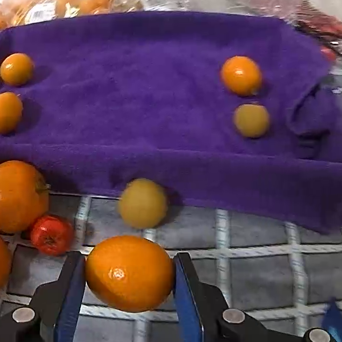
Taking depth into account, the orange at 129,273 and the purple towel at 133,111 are 15 centimeters apart.
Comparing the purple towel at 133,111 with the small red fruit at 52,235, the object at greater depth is the purple towel.
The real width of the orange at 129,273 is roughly 3 centimeters.
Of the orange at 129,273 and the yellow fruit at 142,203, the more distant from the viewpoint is the yellow fruit.
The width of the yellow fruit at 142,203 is 3 centimeters.
